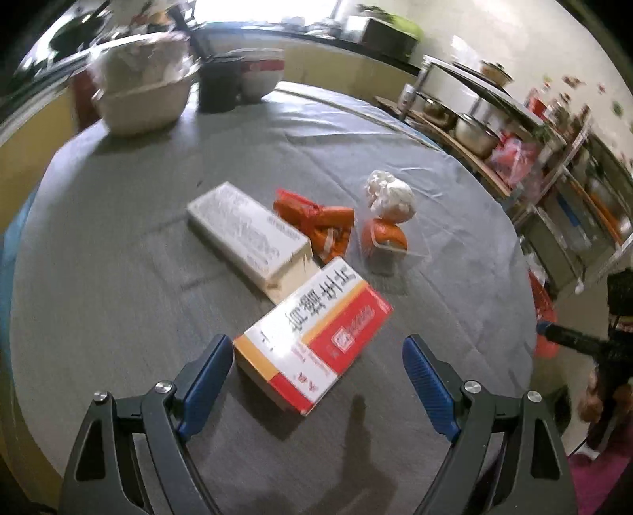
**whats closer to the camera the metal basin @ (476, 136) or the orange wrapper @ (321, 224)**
The orange wrapper.

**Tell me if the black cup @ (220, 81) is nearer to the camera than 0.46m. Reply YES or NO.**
YES.

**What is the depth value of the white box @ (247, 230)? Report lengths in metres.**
0.174m.

